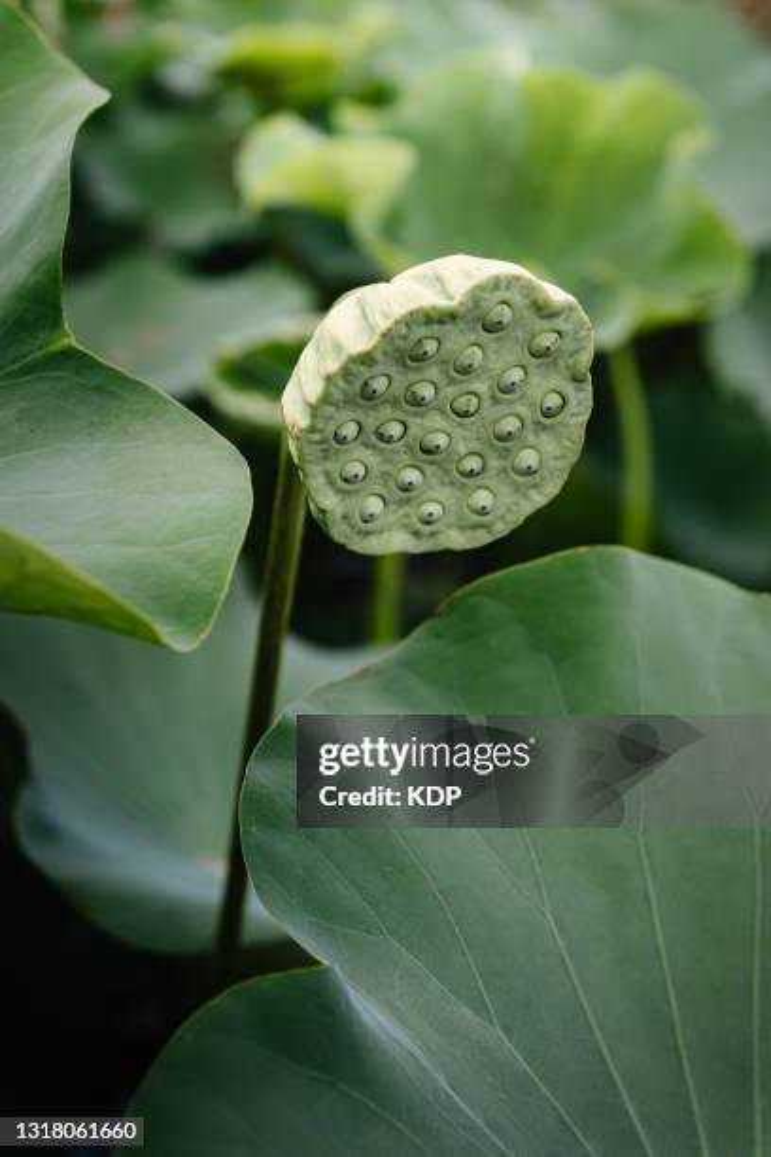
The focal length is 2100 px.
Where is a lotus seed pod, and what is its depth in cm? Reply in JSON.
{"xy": [441, 405], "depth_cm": 63.2}
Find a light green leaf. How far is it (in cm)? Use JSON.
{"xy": [528, 188], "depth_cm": 128.7}
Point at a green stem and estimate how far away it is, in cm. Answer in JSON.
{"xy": [261, 681], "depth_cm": 74.1}
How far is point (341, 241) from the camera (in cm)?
147.4
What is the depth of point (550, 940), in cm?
70.4
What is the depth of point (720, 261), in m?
1.304
